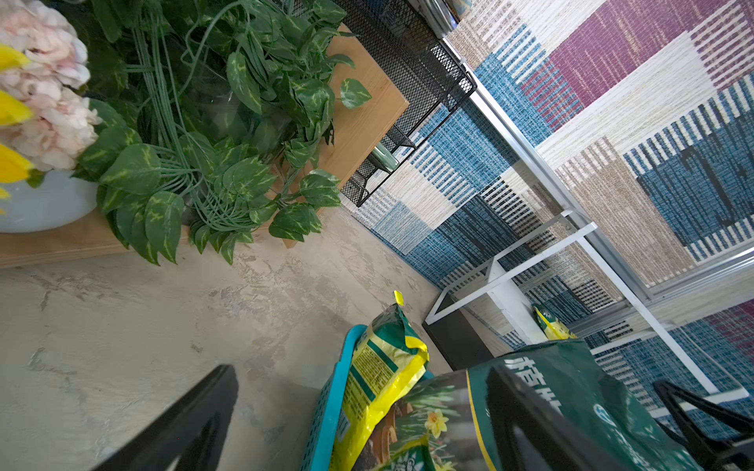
Aligning the TCP with the bag near <391, 355> requires a shift to the right.
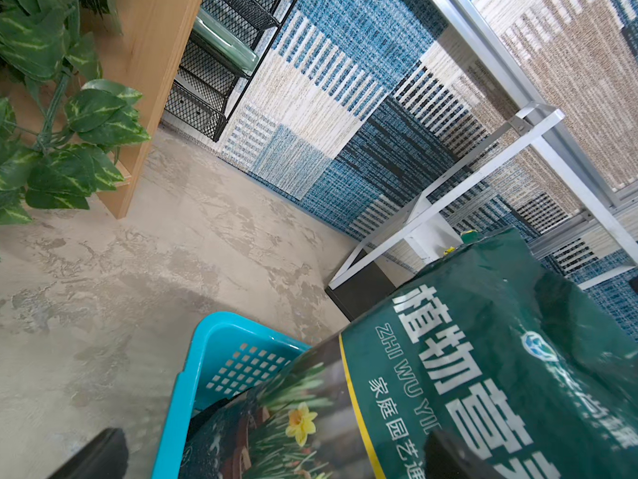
Aligning the TCP with the bag near <488, 354> requires a shift to the right.
